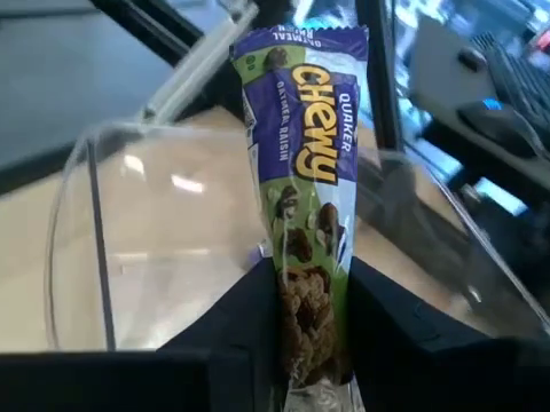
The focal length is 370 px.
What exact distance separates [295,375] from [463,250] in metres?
0.335

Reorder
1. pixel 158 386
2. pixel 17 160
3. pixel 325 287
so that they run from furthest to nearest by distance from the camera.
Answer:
pixel 17 160
pixel 325 287
pixel 158 386

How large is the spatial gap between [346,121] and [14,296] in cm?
20.5

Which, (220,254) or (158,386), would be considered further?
(220,254)

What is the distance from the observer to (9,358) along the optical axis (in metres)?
0.036

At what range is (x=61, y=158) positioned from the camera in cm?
27.3

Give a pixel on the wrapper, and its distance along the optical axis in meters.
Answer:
(303, 291), 0.084 meters

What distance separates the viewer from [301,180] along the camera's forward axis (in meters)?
0.085

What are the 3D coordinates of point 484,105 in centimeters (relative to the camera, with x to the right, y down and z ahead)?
(27.2, -13.1, 48.4)

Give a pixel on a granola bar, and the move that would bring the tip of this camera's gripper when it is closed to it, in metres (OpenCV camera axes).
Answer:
(303, 149), offset (-0.003, -0.032, -0.024)

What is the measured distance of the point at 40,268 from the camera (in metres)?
0.214

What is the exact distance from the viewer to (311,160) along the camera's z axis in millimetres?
85

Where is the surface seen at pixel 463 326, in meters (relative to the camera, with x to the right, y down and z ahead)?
(0.033, 0.021, 0.066)

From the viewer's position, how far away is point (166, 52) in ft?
1.388

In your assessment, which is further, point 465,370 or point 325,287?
point 325,287

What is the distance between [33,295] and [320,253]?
190 mm

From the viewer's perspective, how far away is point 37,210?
0.780ft

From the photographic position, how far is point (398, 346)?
0.211ft

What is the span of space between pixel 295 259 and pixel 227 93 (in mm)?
327
